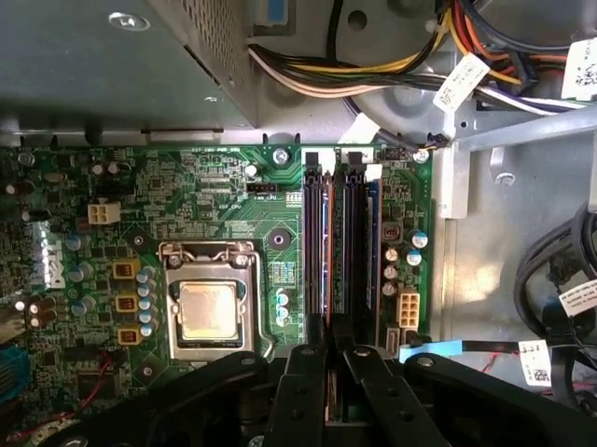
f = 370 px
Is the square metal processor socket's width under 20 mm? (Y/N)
N.
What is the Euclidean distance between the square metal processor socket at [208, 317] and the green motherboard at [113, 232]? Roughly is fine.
roughly 68 mm
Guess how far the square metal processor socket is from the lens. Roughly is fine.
Close to 197 mm.
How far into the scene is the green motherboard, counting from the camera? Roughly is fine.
I'd say 195 mm.
